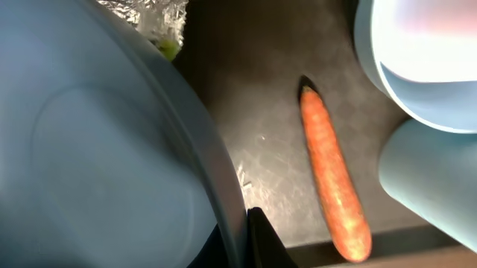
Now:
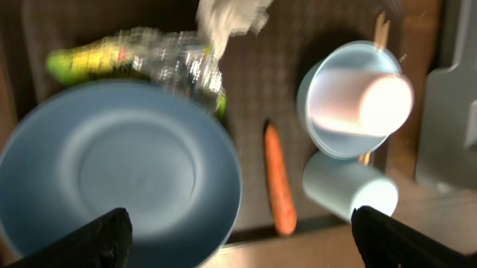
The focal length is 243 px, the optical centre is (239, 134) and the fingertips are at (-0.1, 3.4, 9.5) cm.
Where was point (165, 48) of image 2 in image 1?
out of view
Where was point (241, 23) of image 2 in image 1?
out of view
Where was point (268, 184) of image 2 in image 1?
[317, 184]
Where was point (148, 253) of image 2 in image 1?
out of view
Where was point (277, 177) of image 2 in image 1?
[329, 172]
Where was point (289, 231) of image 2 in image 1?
[360, 257]
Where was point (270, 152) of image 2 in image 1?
[312, 131]
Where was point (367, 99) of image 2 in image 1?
out of view
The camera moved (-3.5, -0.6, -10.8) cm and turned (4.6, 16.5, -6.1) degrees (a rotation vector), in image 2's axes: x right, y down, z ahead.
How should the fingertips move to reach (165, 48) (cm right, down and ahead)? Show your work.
Match in image 1: out of view, so can't triangulate
Depth by eye ≈ 21.0 cm
Right of the camera = (x - centre x) · depth / focal length = (165 - 239) · 21.0 / 243 = -6.4 cm
Down from the camera = (y - centre y) · depth / focal length = (48 - 134) · 21.0 / 243 = -7.4 cm
From the fingertips = (right, down, depth) - fingertips = (-6.4, -7.4, 21.0) - (-0.1, 3.4, 9.5) = (-6.3, -10.8, 11.5) cm
Between the fingers? no
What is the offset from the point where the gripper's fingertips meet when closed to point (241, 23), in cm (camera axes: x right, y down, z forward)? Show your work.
Match in image 1: out of view, so can't triangulate
Depth by eye ≈ 23.1 cm
Right of the camera = (x - centre x) · depth / focal length = (241 - 239) · 23.1 / 243 = 0.2 cm
Down from the camera = (y - centre y) · depth / focal length = (23 - 134) · 23.1 / 243 = -10.6 cm
From the fingertips = (right, down, depth) - fingertips = (0.2, -10.6, 23.1) - (-0.1, 3.4, 9.5) = (0.3, -14.0, 13.6) cm
Between the fingers? no
